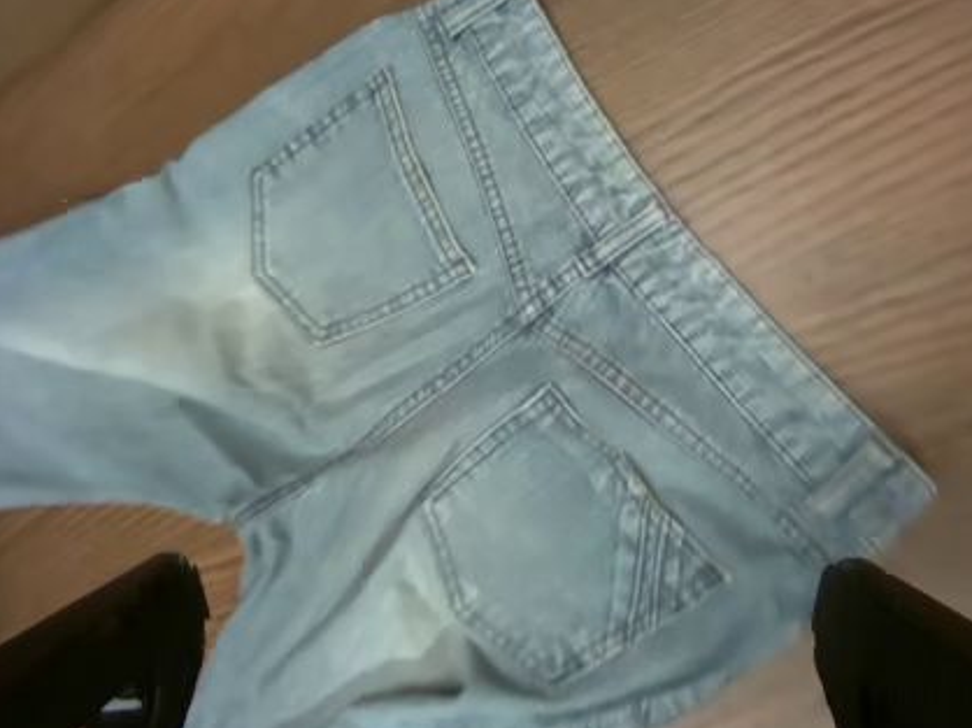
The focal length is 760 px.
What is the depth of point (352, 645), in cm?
42.8
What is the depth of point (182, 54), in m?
0.495
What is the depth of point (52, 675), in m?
0.065
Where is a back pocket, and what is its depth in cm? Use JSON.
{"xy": [361, 254], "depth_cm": 44.3}
